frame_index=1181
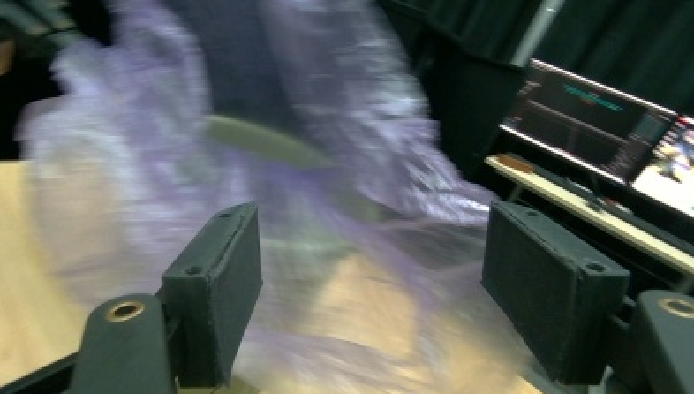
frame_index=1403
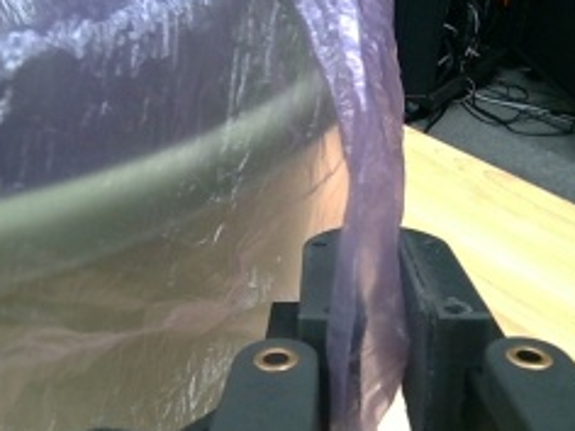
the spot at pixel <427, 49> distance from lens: 156.5 cm.
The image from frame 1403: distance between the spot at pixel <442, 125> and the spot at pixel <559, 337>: 155.4 cm.
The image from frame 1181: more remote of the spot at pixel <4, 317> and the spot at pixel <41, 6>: The spot at pixel <4, 317>.
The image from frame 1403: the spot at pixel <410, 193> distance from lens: 41.0 cm.
